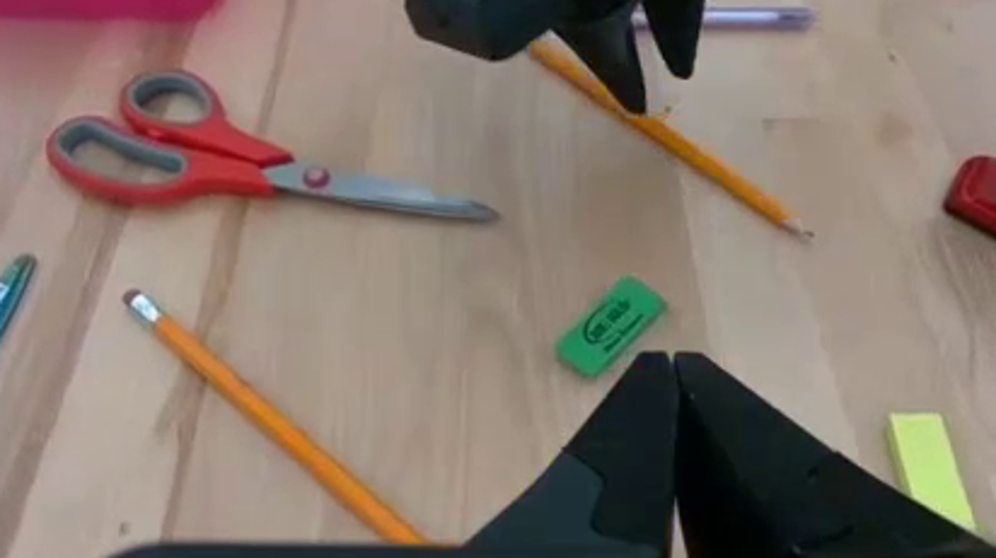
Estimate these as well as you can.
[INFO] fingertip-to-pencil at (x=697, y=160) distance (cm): 26
